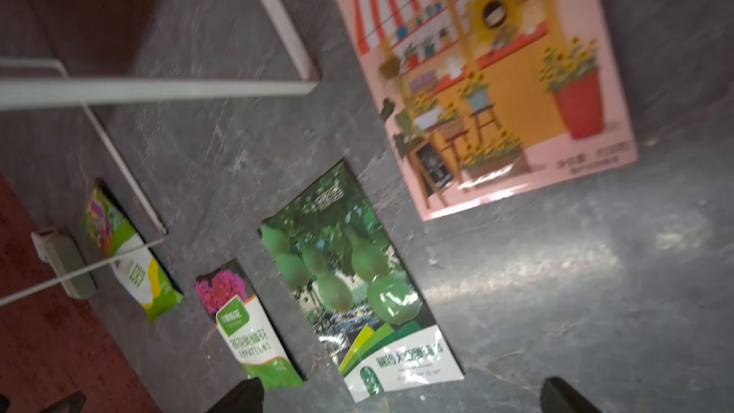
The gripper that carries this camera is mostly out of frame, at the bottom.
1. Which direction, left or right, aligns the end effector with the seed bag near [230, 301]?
left
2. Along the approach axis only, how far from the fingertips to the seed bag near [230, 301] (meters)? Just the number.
0.195
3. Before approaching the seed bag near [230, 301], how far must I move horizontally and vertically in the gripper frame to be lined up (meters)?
left: 0.185 / down: 0.125
